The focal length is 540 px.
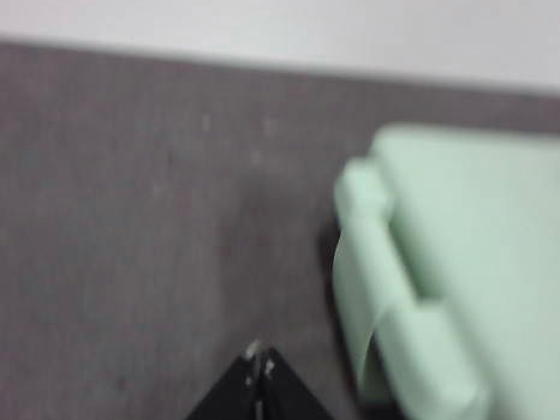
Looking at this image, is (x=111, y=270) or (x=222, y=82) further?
(x=222, y=82)

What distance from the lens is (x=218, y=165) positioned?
46.4 cm

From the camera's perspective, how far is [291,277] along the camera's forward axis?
352mm

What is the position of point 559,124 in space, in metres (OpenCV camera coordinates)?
(0.323, -0.099, 0.655)

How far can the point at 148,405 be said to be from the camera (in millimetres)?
257

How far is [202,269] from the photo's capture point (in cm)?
34.7

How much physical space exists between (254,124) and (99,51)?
0.822ft

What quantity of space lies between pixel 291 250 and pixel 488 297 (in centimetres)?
17.3

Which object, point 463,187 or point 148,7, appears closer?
point 463,187

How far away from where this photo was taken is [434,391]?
7.52 inches

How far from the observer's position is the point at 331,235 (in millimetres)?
398

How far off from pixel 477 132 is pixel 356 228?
0.370 meters

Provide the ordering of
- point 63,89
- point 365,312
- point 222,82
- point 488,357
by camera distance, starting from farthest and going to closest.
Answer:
point 222,82
point 63,89
point 365,312
point 488,357

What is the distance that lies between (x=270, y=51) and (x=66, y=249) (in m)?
0.429

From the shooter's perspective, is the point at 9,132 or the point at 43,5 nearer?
the point at 9,132

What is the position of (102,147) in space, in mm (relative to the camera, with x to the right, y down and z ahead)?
(-150, -53, 461)

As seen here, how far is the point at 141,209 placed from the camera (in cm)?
39.3

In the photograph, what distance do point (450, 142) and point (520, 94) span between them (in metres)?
0.443

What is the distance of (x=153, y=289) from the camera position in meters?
0.325

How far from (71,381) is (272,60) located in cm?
52.0

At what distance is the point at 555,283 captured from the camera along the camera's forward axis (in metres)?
0.235

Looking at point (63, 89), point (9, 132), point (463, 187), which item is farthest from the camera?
point (63, 89)

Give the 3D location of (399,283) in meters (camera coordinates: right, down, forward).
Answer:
(0.053, 0.033, 0.244)
